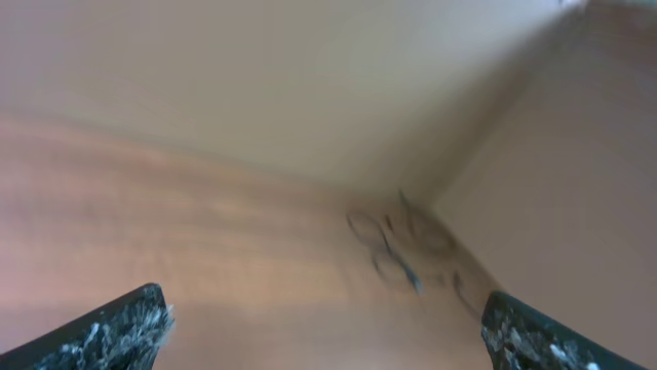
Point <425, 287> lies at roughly 75.8 cm from the camera.
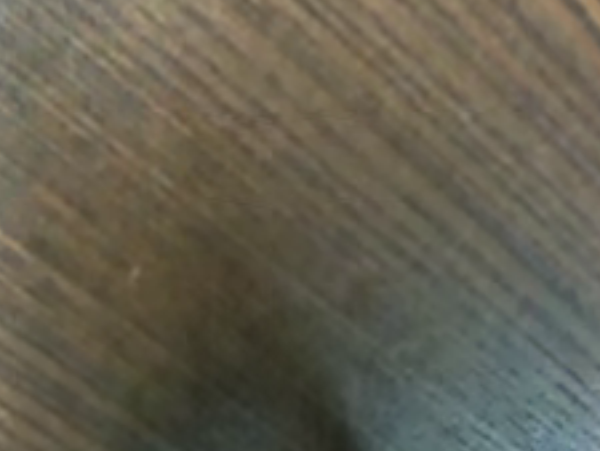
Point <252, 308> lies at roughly 9.3 cm from the camera.
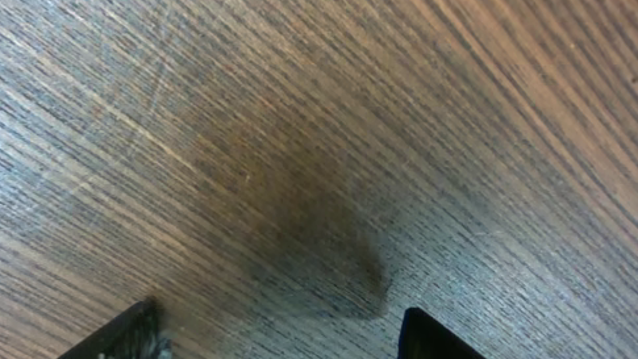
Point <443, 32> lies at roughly 8.9 cm from the camera.
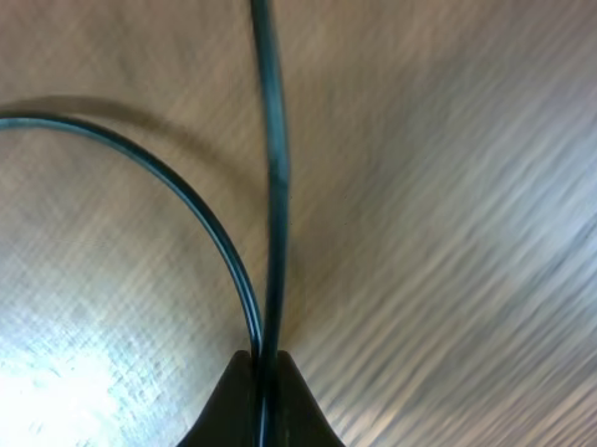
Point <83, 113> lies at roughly 9.1 cm from the camera.
